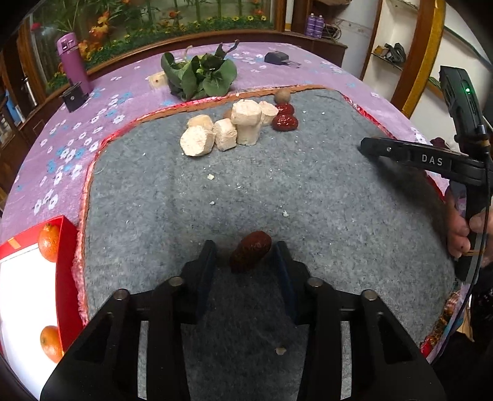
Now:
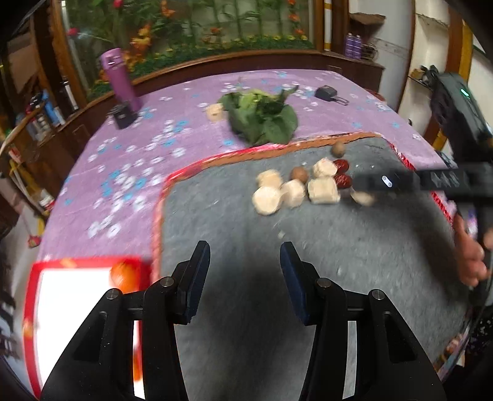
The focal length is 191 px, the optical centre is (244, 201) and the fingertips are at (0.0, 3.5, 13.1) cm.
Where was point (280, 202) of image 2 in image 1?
[209, 143]
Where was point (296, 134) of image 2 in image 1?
[237, 88]
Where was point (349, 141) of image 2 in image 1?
[296, 91]
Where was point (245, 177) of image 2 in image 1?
[177, 128]
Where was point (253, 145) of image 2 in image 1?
[189, 100]
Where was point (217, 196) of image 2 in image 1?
[146, 149]
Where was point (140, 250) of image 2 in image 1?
[73, 215]
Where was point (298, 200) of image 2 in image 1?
[229, 139]
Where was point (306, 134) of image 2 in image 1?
[248, 87]
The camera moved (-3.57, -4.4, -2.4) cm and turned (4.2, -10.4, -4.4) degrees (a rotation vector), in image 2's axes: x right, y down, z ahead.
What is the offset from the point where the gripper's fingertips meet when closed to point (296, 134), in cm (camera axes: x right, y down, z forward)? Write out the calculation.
Same point in image 1: (237, 88)
Lens distortion: too large to triangulate
Depth by eye ≈ 28.9 cm
Right of the camera ≈ 8.5 cm
Down from the camera ≈ -10.9 cm
From the fingertips = (right, down, depth) - fingertips = (8.5, -10.9, 28.9) - (0.0, 3.5, 13.1) = (8.5, -14.4, 15.8) cm
Is that point where the fingertips would close? no
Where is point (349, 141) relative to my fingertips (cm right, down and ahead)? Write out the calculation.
Same point in image 1: (296, 91)
Lens distortion: too large to triangulate
Depth by eye ≈ 26.6 cm
Right of the camera ≈ 17.3 cm
Down from the camera ≈ -9.9 cm
From the fingertips = (right, down, depth) - fingertips = (17.3, -9.9, 26.6) - (0.0, 3.5, 13.1) = (17.3, -13.4, 13.5) cm
Is that point where the fingertips would close? no
